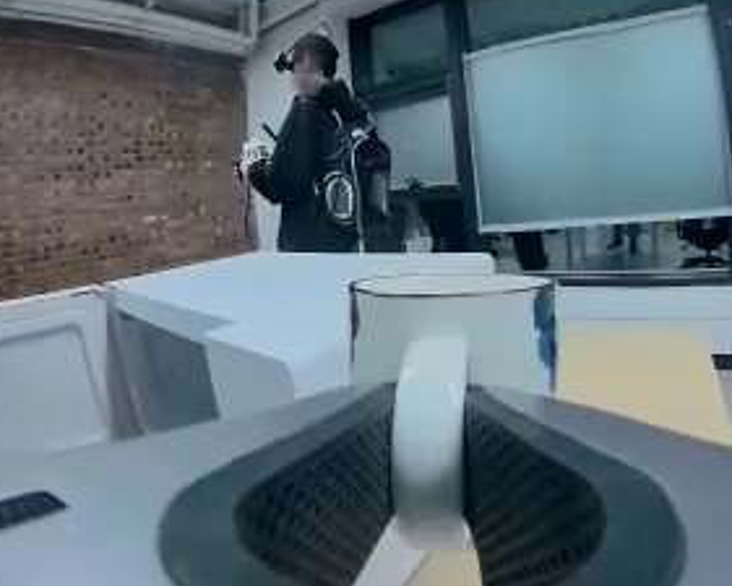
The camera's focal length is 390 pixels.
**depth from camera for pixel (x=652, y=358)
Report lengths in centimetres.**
61.8

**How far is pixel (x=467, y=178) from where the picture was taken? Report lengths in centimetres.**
256.4

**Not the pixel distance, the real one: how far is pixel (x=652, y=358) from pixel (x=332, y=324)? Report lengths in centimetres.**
63.3

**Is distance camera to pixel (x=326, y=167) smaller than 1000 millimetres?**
No.

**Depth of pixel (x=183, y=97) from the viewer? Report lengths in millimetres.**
2944

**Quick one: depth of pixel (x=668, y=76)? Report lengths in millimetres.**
1633

